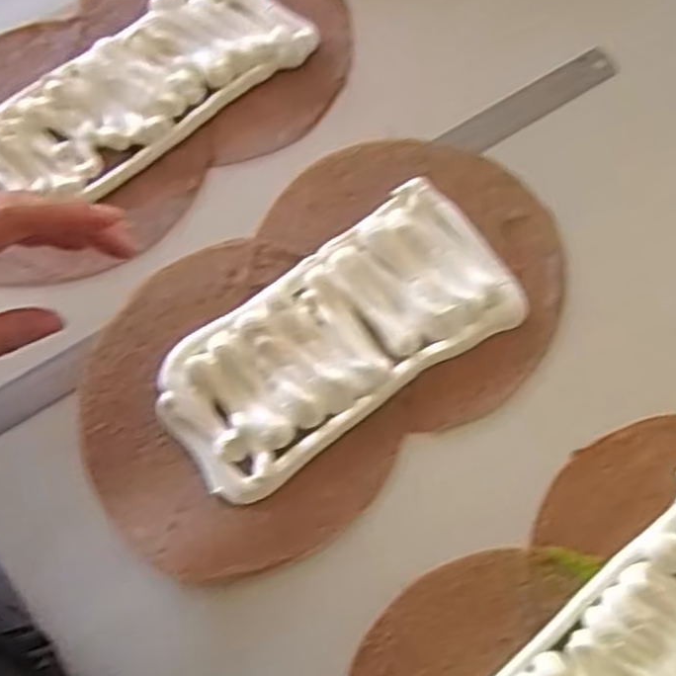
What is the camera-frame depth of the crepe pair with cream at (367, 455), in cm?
50.1
